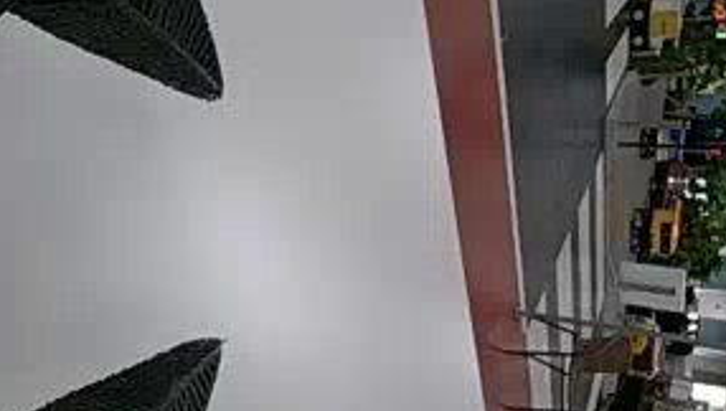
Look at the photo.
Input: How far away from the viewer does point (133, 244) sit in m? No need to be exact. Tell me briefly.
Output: The range from the camera to point (133, 244) is 0.4m.
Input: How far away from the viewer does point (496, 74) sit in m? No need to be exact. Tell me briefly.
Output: The range from the camera to point (496, 74) is 3.1m.
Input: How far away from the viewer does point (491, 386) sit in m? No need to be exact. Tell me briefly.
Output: The range from the camera to point (491, 386) is 3.4m.
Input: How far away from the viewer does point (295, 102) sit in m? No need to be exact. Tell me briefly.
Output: The range from the camera to point (295, 102) is 0.4m.
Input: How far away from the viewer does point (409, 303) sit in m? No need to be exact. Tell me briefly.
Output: The range from the camera to point (409, 303) is 0.6m.
